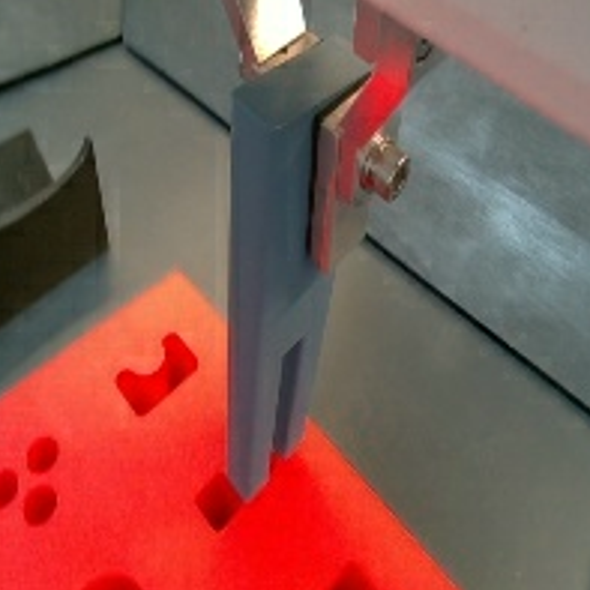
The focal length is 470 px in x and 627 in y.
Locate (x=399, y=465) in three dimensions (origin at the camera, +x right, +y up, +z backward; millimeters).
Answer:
(67, -82, -302)

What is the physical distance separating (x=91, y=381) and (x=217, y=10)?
0.371 meters

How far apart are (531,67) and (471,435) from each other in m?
0.288

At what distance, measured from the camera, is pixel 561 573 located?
0.905 ft

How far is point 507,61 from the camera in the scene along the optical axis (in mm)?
64

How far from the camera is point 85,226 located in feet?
1.146

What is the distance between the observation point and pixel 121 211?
1.322 feet

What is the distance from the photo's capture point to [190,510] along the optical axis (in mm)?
218

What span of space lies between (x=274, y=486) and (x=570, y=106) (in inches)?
7.70

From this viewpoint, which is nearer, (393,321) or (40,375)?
(40,375)

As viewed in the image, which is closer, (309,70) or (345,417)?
(309,70)

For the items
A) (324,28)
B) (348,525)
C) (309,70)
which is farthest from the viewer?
(324,28)

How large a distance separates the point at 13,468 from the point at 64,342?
0.375 feet

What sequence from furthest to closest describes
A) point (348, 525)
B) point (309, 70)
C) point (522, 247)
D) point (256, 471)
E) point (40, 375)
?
point (522, 247) → point (40, 375) → point (348, 525) → point (256, 471) → point (309, 70)

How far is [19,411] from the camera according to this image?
9.22 inches

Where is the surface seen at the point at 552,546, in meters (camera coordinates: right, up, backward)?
(0.156, -0.114, -0.284)

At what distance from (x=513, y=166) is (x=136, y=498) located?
1.082 ft

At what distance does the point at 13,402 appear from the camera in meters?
0.237

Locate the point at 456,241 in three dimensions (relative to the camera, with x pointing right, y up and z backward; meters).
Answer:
(0.132, 0.033, -0.388)

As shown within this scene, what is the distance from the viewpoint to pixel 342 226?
129mm

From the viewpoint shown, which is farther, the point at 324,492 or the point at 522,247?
the point at 522,247

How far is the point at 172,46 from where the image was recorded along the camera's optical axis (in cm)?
52.6
